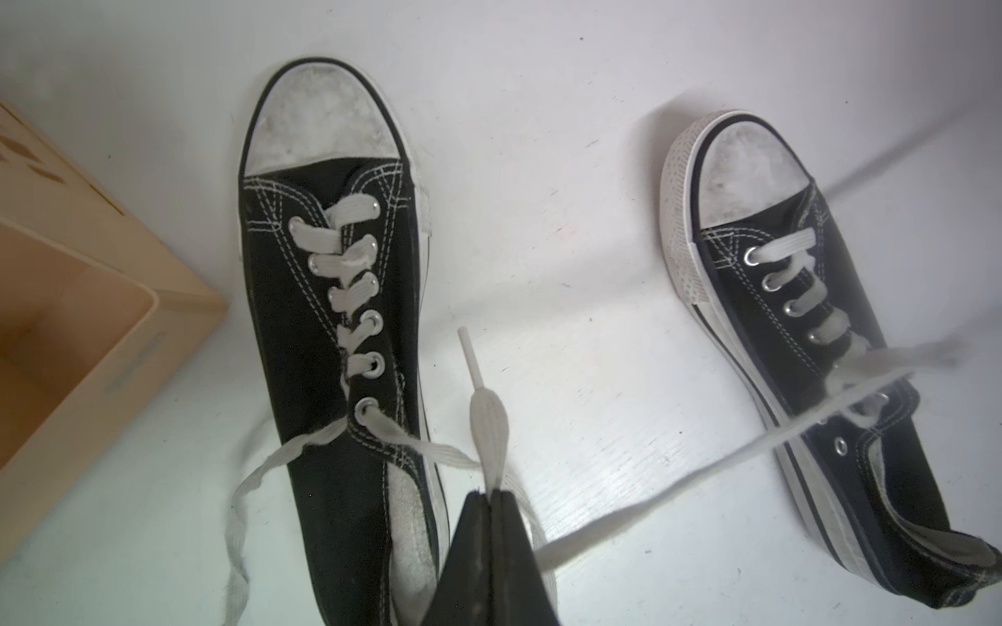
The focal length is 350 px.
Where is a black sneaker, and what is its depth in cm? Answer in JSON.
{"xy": [332, 207], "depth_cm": 15.4}
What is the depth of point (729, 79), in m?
0.22
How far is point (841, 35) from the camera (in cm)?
22.8
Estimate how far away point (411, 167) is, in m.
0.17
